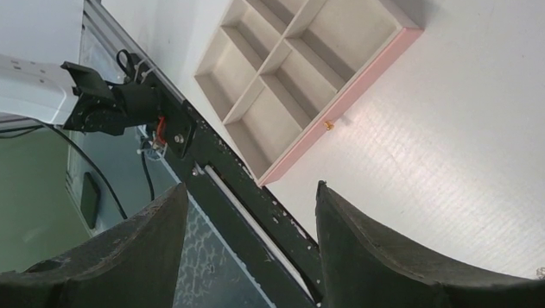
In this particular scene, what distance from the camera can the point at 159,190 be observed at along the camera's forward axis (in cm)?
62.9

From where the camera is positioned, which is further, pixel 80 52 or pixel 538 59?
pixel 80 52

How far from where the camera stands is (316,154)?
38.4 cm

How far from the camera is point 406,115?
0.311m

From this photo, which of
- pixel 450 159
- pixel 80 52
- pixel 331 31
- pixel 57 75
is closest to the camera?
pixel 450 159

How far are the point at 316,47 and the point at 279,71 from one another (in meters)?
0.051

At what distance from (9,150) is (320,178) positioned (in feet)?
5.379

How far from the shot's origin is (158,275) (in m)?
0.102

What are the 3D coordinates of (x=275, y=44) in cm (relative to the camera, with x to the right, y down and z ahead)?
(0.3, -10.4, 35.3)

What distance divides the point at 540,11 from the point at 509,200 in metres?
0.127

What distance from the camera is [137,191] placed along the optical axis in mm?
688

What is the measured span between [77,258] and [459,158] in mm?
281

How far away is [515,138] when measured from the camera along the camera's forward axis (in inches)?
10.31

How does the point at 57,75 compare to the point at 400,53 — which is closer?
the point at 400,53

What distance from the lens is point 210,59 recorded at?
449 millimetres

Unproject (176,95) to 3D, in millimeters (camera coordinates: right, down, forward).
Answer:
(-141, -86, 539)

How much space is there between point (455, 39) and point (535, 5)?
1.92 inches

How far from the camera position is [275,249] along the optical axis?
451 mm

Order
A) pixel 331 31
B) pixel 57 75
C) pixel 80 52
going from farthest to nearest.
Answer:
1. pixel 80 52
2. pixel 57 75
3. pixel 331 31

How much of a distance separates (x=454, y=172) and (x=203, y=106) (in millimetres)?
325

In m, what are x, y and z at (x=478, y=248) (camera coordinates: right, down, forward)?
(0.158, 0.073, 0.293)

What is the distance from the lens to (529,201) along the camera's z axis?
0.263 metres

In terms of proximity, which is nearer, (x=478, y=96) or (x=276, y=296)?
(x=478, y=96)
